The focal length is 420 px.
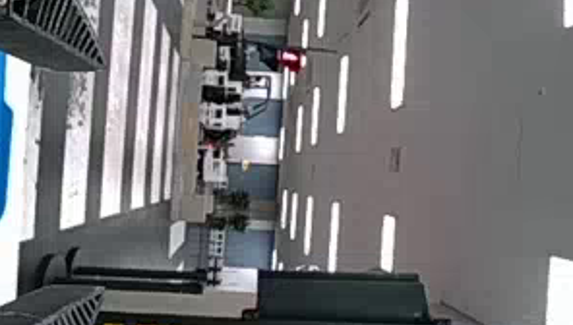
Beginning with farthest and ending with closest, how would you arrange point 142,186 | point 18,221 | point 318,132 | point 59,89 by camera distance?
point 318,132
point 142,186
point 59,89
point 18,221

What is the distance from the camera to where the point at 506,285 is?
2.58 meters

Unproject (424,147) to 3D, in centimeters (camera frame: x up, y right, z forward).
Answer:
(12.5, 121.4, 382.3)

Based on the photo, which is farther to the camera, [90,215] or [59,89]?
[90,215]

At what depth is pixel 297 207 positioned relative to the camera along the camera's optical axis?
9584mm

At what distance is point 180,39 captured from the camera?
20.790 feet

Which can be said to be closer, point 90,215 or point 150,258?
point 90,215

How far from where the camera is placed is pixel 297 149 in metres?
10.22

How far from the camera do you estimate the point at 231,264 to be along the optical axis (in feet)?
35.06

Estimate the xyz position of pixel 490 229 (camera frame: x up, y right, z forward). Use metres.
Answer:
(-0.433, 1.304, 2.780)

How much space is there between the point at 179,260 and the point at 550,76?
20.194 feet

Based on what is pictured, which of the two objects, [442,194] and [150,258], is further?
[150,258]

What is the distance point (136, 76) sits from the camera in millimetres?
3918

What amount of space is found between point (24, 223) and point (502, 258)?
2.69m

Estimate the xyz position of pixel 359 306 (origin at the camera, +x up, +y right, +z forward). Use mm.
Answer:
(-592, 294, 1721)

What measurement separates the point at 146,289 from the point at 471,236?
220.1cm

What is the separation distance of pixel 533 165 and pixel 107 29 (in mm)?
2934

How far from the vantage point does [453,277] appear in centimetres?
318.5

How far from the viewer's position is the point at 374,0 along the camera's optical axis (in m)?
5.53

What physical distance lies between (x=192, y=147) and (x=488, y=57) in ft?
15.48

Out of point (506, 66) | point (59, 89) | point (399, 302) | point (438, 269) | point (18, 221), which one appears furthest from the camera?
point (438, 269)

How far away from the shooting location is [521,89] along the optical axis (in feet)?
8.54

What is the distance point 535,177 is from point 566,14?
86.2 cm
